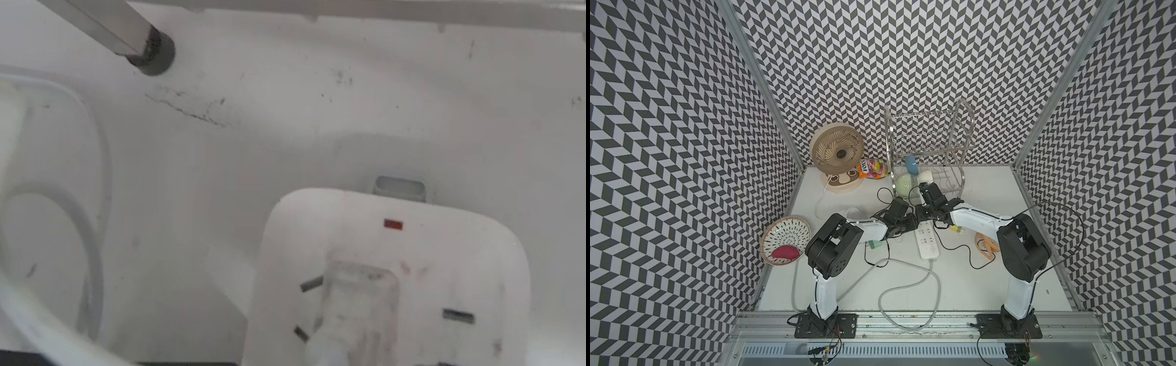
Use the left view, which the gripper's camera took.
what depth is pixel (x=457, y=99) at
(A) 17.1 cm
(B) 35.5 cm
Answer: A
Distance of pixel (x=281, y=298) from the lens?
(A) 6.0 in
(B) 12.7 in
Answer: A
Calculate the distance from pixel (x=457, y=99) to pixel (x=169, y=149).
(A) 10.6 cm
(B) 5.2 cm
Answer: A
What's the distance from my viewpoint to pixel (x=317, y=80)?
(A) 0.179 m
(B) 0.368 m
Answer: A
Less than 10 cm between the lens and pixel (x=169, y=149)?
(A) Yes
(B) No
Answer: B
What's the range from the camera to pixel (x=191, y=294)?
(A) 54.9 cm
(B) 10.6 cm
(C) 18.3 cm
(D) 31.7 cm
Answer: C
